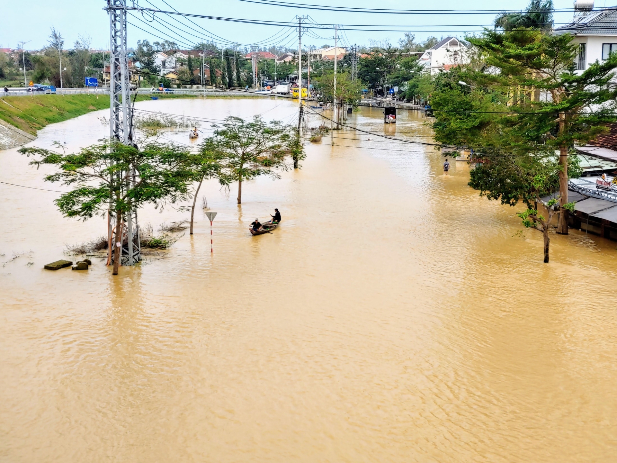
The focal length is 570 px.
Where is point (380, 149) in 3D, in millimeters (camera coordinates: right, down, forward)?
(6427, -7314, 50438)

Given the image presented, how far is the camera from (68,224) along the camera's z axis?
25.2 m

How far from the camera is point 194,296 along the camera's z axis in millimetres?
17469

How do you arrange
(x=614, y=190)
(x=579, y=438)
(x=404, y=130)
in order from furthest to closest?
(x=404, y=130) → (x=614, y=190) → (x=579, y=438)

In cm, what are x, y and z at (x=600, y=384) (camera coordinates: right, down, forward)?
(667, 349, 1291)

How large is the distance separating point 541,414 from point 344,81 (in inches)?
2494

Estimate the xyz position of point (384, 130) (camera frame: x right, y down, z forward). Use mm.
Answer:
(8737, -11533, 64812)

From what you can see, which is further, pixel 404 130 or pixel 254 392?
pixel 404 130

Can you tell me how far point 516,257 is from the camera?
2162cm

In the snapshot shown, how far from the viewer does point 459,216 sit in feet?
91.0

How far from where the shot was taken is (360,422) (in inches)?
449

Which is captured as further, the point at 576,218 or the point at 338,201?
the point at 338,201

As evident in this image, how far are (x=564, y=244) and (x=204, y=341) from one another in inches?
632

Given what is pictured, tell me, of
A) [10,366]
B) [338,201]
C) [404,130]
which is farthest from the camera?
[404,130]

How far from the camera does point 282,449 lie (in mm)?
10641

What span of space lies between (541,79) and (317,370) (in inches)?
680

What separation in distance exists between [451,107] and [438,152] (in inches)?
833

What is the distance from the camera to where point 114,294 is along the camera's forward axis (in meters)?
17.5

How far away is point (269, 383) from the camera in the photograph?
1279 cm

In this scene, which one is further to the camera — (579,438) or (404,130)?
(404,130)

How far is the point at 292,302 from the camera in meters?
17.2

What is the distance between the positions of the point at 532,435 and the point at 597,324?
245 inches

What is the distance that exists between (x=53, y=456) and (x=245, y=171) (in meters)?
18.2
